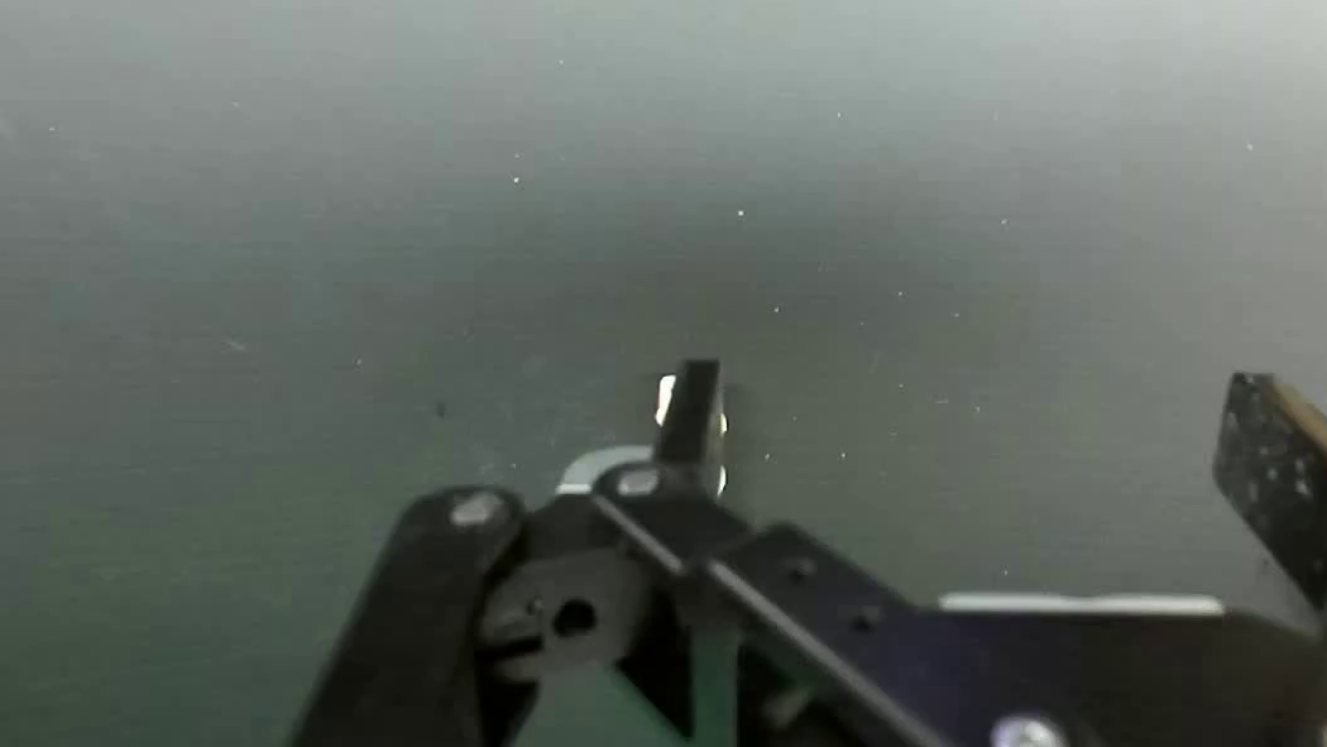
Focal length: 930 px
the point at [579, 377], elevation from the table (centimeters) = 0.0
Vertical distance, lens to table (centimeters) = 49.2
